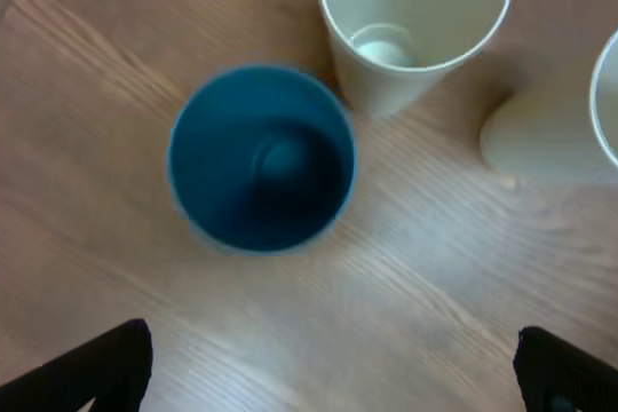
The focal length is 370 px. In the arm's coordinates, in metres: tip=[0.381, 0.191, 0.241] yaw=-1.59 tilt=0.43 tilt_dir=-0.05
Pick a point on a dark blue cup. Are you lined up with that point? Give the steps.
Dark blue cup: at (262, 149)
Spot straight below the gripper: (331, 236)
Error right in the image ≈ -0.060 m
Error up in the image ≈ 0.077 m
Image right, in the arm's axes = (cos(yaw), sin(yaw)) = (cos(-1.59), sin(-1.59)) = (-0.019, -1.000)
Image up, in the arm's axes = (-sin(yaw), cos(yaw)) = (1.000, -0.019)
Move = error right · image right + error up · image up = -0.060 · (-0.019, -1.000) + 0.077 · (1.000, -0.019) = (0.078, 0.059) m
Goal = tip + move = (0.381, 0.191) + (0.078, 0.059) = (0.459, 0.250) m
Length of the move = √(0.078² + 0.059²) = 0.098 m
Lined up (within 0.02 m)? 0.098 ≥ 0.02, so no
